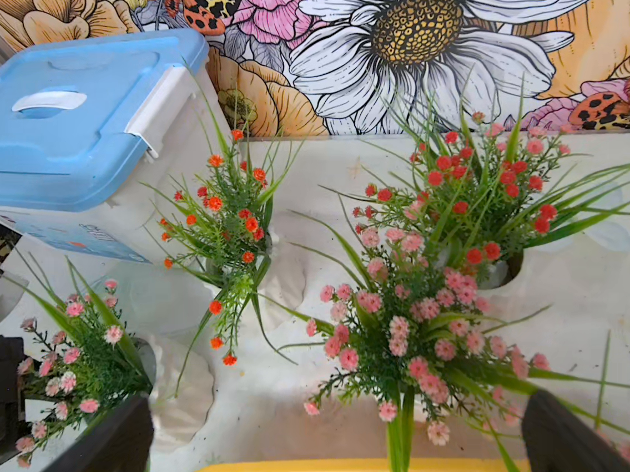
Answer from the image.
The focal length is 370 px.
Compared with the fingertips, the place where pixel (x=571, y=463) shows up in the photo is lower.
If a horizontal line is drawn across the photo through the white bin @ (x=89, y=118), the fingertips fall below it.
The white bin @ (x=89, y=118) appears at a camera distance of 37.9 cm.
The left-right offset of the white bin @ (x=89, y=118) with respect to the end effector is 25.1 cm left.
